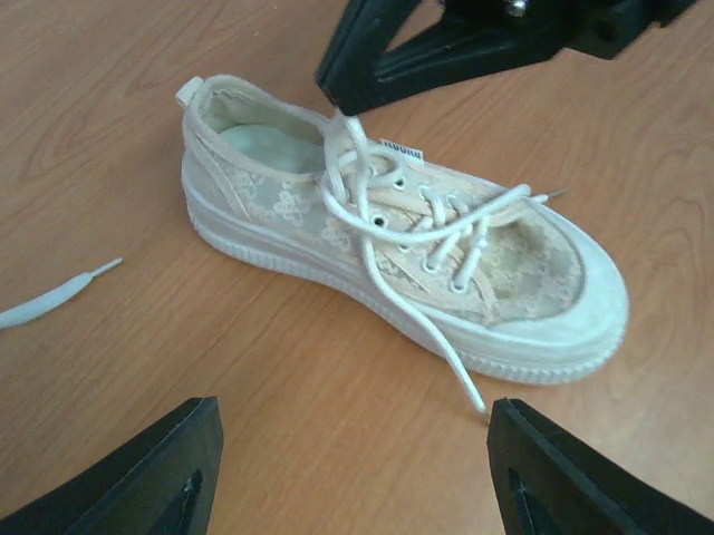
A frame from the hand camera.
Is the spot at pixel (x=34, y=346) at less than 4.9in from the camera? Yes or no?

no

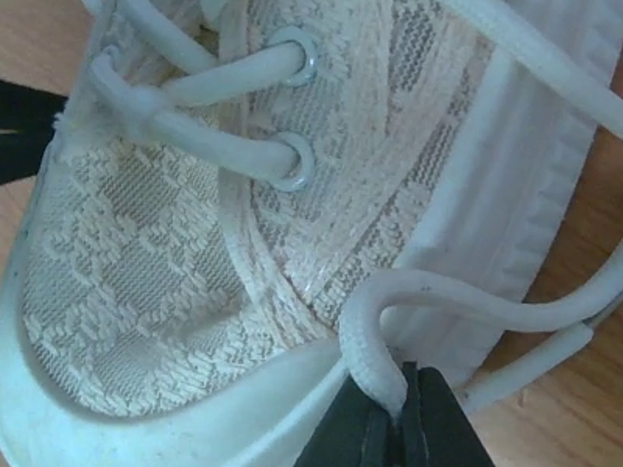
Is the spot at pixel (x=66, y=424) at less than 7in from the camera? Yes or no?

yes

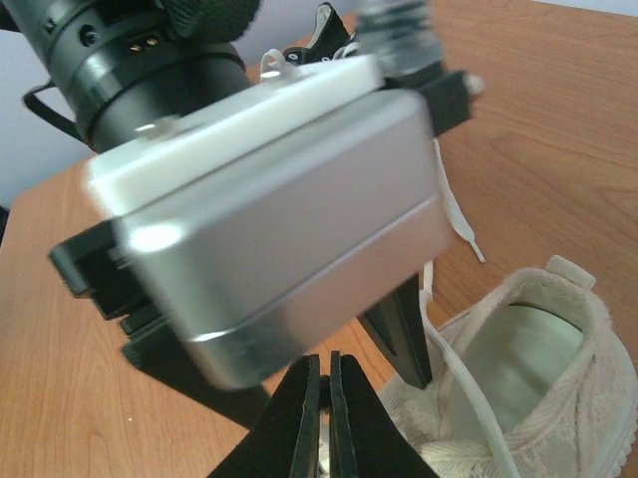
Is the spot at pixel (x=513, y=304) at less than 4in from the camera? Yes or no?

no

